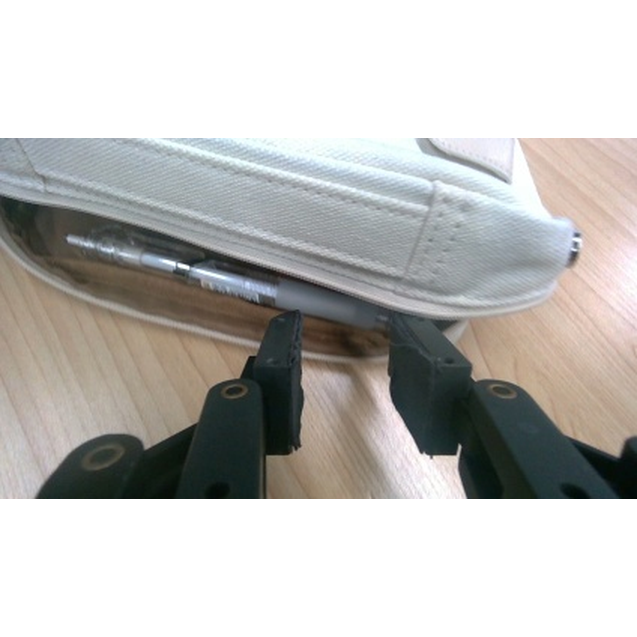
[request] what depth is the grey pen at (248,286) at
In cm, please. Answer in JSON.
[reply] {"result_cm": 12.4}
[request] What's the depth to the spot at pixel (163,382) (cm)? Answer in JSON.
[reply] {"result_cm": 12.9}
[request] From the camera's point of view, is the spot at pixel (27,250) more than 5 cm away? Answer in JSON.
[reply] {"result": true}
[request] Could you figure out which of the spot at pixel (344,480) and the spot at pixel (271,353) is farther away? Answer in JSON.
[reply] {"result": "spot at pixel (344,480)"}
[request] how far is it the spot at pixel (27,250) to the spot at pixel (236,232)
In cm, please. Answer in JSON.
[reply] {"result_cm": 9.1}
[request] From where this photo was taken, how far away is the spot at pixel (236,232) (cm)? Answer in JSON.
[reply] {"result_cm": 10.5}
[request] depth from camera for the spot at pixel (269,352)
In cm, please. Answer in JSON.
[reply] {"result_cm": 7.7}
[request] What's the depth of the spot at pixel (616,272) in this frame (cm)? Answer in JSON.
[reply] {"result_cm": 15.8}
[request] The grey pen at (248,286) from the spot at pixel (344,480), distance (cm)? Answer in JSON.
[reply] {"result_cm": 8.0}
